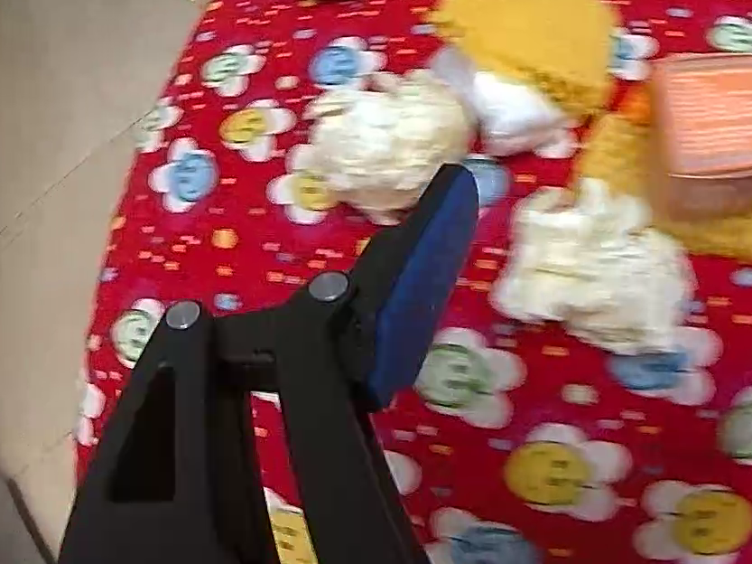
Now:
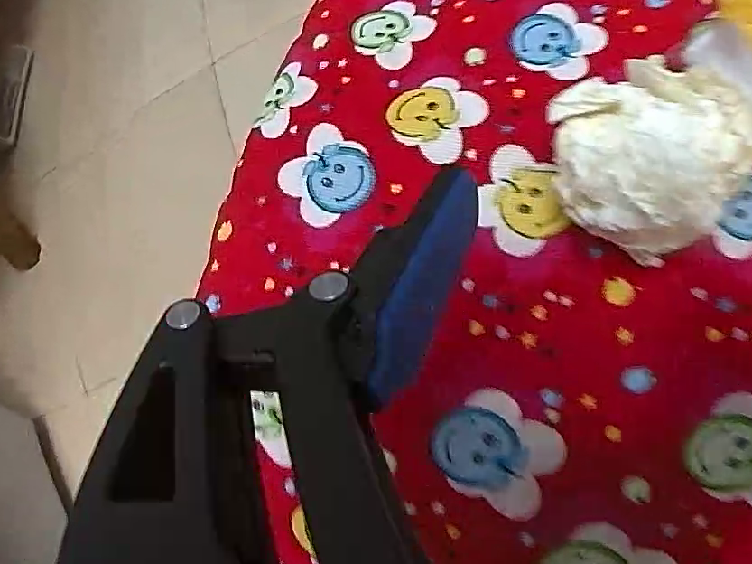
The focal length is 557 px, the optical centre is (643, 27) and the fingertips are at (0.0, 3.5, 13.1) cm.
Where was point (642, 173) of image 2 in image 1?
[353, 148]
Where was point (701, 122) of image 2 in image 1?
[403, 112]
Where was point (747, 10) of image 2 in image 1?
[450, 28]
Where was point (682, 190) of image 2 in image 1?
[385, 162]
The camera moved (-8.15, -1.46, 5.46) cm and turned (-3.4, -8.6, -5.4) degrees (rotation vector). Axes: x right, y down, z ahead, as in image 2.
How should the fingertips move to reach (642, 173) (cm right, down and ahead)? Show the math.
Same point in image 1: (353, 148)
Lens distortion: too large to triangulate
Estimated depth: about 14.3 cm
Right of the camera = (x - centre x) * depth / focal length = (642 - 643) * 14.3 / 557 = 0.0 cm
Down from the camera = (y - centre y) * depth / focal length = (173 - 27) * 14.3 / 557 = 3.7 cm
Offset = (right, down, depth) - fingertips = (0.0, 3.7, 14.3) - (0.0, 3.5, 13.1) = (0.0, 0.2, 1.2) cm
Between the fingers? maybe
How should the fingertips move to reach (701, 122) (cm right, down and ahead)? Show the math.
Same point in image 1: (403, 112)
Lens distortion: too large to triangulate
Estimated depth: about 16.0 cm
Right of the camera = (x - centre x) * depth / focal length = (701 - 643) * 16.0 / 557 = 1.7 cm
Down from the camera = (y - centre y) * depth / focal length = (122 - 27) * 16.0 / 557 = 2.7 cm
Offset = (right, down, depth) - fingertips = (1.7, 2.7, 16.0) - (0.0, 3.5, 13.1) = (1.7, -0.8, 2.9) cm
Between the fingers? no
